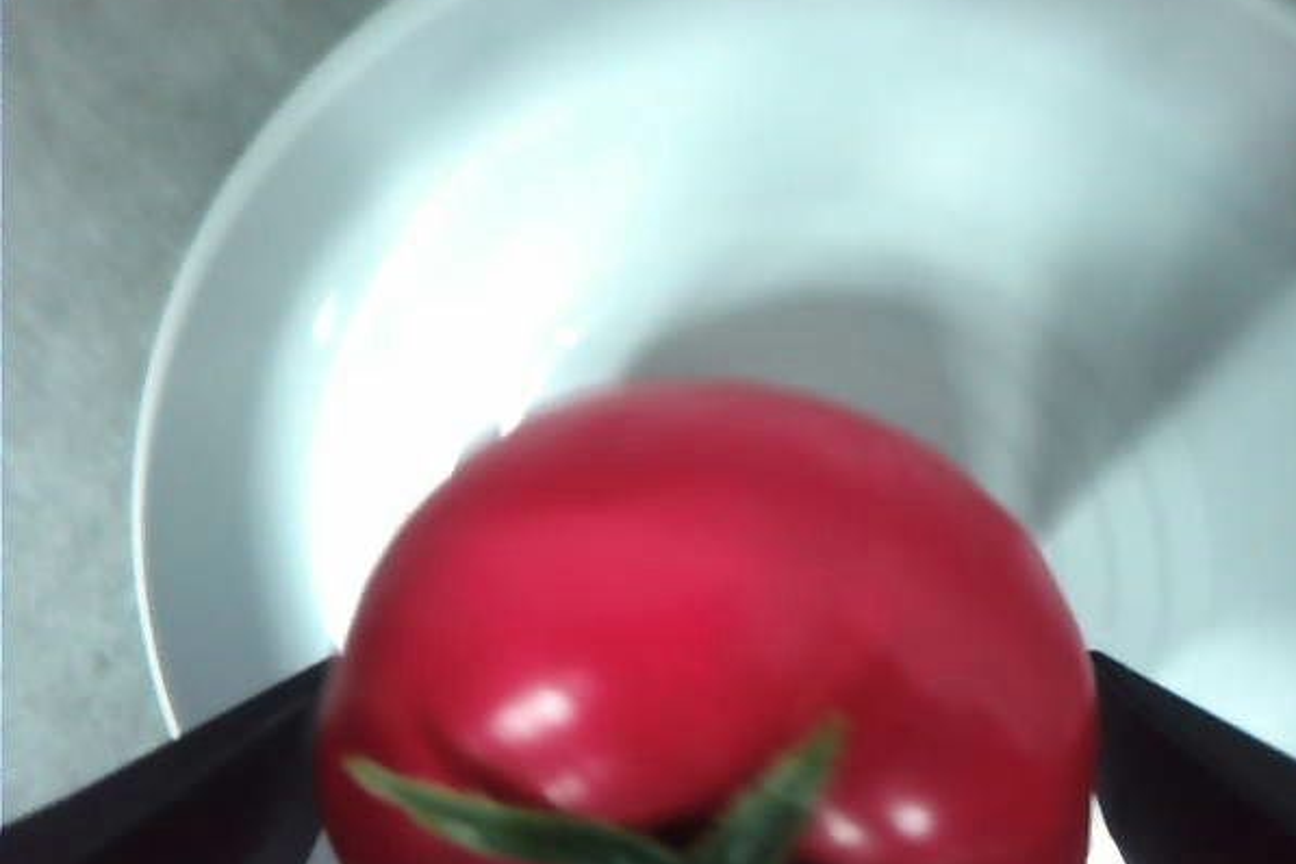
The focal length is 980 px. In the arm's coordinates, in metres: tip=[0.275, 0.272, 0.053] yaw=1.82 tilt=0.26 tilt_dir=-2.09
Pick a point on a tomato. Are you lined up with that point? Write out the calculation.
Tomato: at (695, 582)
Going straight down, the gripper lands at: (720, 685)
Gap right in the picture ≈ 0.004 m
Gap up in the picture ≈ 0.026 m
Picture right, in the arm's axes = (cos(yaw), sin(yaw)) = (cos(1.82), sin(1.82)) = (-0.247, 0.969)
Picture up, in the arm's axes = (-sin(yaw), cos(yaw)) = (-0.969, -0.247)
Move = gap right * picture right + gap up * picture up = 0.004 * (-0.247, 0.969) + 0.026 * (-0.969, -0.247) = (-0.026, -0.003) m
Goal = tip + move = (0.275, 0.272) + (-0.026, -0.003) = (0.249, 0.269) m
Length of the move = sqrt((-0.026)^2 + (-0.003)^2) = 0.026 m
Lined up (within 0.02 m)? 0.026 >= 0.02, so no
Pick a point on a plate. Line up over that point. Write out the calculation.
Plate: at (717, 148)
Going straight down, the gripper lands at: (720, 685)
Gap right in the picture ≈ -0.006 m
Gap up in the picture ≈ 0.066 m
Picture right, in the arm's axes = (cos(yaw), sin(yaw)) = (cos(1.82), sin(1.82)) = (-0.247, 0.969)
Picture up, in the arm's axes = (-sin(yaw), cos(yaw)) = (-0.969, -0.247)
Move = gap right * picture right + gap up * picture up = -0.006 * (-0.247, 0.969) + 0.066 * (-0.969, -0.247) = (-0.062, -0.022) m
Goal = tip + move = (0.275, 0.272) + (-0.062, -0.022) = (0.213, 0.250) m
Length of the move = sqrt((-0.062)^2 + (-0.022)^2) = 0.066 m
Lined up to begin with (within 0.02 m)? 0.066 >= 0.02, so no
